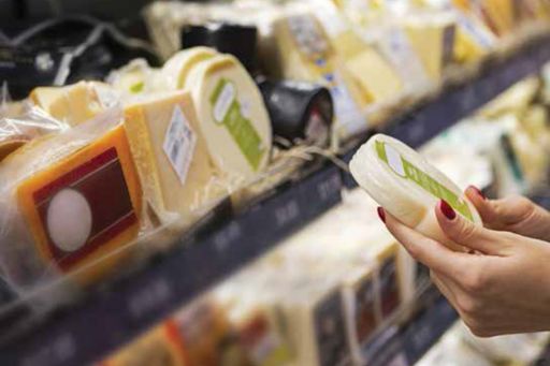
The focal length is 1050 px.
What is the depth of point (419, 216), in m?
0.924
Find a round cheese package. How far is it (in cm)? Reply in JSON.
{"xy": [408, 186], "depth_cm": 92.4}
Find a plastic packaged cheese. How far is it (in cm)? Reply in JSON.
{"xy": [171, 157], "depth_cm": 96.2}
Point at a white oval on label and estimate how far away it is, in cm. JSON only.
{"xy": [69, 220], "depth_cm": 84.0}
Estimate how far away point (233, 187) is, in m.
1.031
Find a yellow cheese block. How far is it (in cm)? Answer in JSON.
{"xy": [84, 207], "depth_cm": 85.2}
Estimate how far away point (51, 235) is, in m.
0.827
